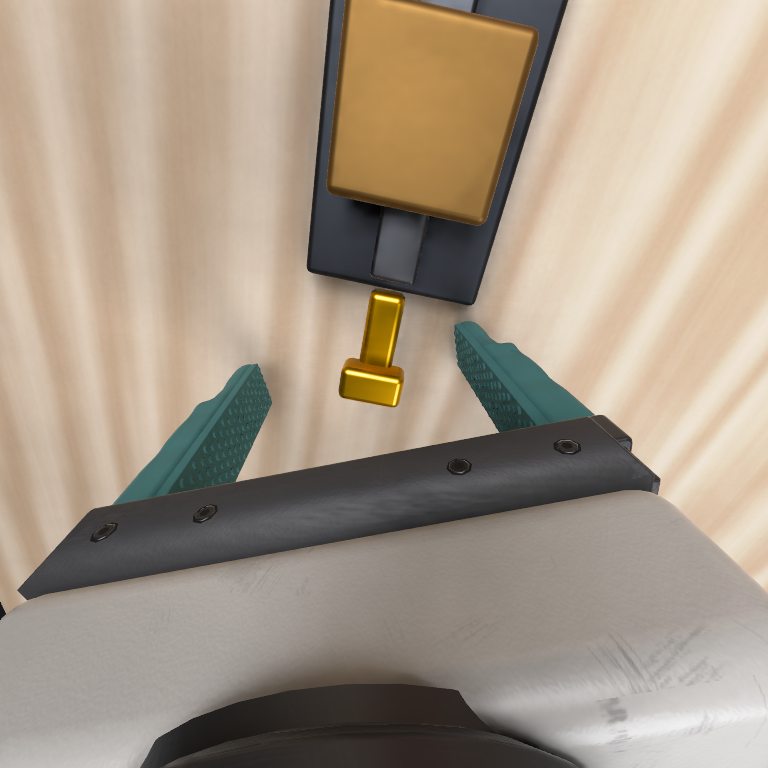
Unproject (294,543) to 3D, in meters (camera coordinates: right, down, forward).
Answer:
(-0.015, 0.027, 0.060)

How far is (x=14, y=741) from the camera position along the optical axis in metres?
0.041

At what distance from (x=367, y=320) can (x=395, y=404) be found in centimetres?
3.6

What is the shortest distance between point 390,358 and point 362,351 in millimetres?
12

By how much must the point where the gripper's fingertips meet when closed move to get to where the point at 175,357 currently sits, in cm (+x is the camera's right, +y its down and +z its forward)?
(-10.4, -0.5, 1.5)

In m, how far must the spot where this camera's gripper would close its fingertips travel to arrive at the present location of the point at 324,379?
0.027

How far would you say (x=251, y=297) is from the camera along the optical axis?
0.182 m

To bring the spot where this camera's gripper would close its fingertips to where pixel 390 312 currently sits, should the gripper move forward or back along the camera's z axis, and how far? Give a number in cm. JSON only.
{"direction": "back", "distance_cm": 4.7}

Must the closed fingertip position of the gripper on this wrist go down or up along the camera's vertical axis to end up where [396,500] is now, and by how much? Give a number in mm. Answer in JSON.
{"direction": "down", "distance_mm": 31}

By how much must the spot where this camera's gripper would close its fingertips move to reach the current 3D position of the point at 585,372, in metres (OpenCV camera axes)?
(0.119, 0.004, 0.003)

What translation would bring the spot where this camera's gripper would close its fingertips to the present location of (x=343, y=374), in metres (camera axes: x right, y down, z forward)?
(-0.004, 0.006, -0.042)

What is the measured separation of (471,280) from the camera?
0.524 feet

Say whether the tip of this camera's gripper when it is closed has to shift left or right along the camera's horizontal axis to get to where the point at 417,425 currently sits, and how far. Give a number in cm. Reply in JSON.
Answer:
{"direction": "right", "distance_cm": 3.2}

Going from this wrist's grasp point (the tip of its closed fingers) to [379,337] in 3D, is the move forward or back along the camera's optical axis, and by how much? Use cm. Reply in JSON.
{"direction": "back", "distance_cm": 4.2}

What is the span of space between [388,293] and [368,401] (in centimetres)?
4.4

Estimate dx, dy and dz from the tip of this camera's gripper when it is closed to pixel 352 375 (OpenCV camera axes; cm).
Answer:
(0.0, 0.6, -4.3)

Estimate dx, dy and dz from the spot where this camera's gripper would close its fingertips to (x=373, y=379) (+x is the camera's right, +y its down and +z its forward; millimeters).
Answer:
(8, 8, -43)

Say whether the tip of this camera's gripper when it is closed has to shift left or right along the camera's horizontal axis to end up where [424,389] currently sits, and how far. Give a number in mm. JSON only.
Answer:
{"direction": "right", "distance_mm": 35}

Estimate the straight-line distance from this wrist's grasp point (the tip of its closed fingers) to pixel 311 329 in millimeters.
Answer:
32

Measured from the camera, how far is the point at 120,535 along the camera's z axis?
0.069 meters
